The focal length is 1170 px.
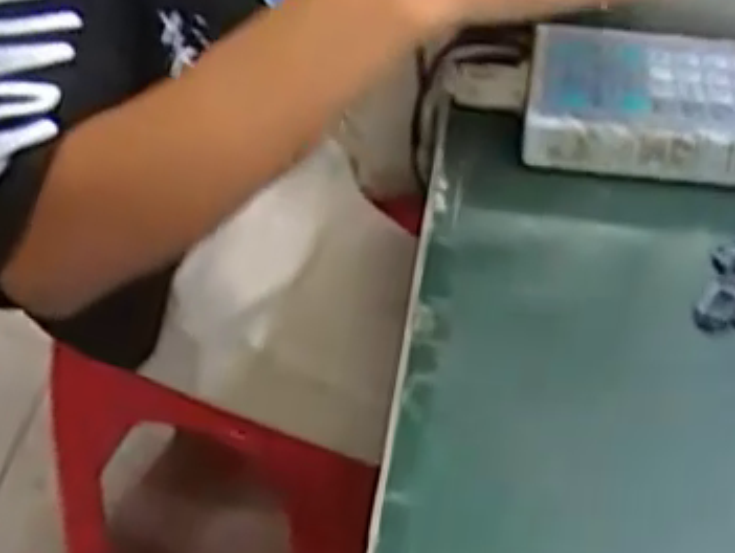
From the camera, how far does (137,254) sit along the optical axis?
60.8 cm

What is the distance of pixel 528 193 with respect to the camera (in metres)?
0.563

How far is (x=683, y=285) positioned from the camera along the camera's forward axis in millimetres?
507

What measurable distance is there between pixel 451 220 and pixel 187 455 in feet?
2.530

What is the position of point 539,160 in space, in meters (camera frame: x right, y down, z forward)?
(0.084, -0.057, 0.567)

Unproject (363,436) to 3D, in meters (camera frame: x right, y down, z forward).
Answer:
(-0.002, 0.105, 0.775)

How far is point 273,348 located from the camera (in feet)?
2.463

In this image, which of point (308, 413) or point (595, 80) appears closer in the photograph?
point (595, 80)

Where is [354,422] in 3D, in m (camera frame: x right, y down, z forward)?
(-0.008, 0.094, 0.766)

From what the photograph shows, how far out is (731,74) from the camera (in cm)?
57.2

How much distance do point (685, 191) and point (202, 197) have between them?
23.8cm

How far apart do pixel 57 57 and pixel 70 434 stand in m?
0.476

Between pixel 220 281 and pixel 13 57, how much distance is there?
8.79 inches

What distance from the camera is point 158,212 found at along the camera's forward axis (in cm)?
59.6

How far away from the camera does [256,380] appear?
777 mm

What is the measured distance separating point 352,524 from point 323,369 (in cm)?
46.2

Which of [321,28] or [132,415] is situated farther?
[132,415]

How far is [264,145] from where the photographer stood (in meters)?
0.565

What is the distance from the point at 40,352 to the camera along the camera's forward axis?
1.525m

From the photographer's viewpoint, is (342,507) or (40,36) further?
(342,507)

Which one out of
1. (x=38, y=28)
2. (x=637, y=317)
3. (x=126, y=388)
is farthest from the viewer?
(x=126, y=388)

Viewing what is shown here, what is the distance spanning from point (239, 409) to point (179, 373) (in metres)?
0.047

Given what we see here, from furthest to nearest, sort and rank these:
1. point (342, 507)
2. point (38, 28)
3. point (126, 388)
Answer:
point (342, 507)
point (126, 388)
point (38, 28)
